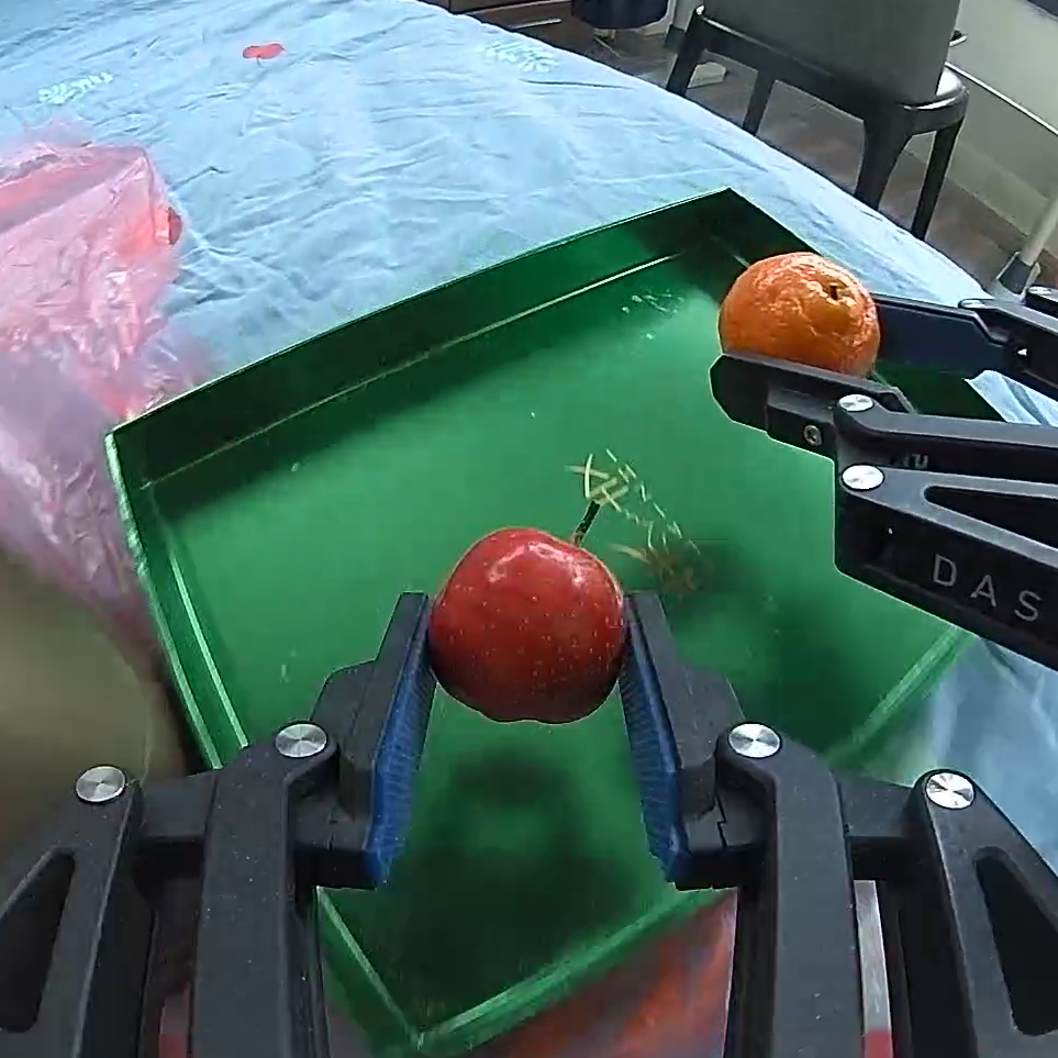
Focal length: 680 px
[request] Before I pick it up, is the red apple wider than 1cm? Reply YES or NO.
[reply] YES
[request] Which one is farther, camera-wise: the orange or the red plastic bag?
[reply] the red plastic bag
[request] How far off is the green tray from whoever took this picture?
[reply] about 25.6cm
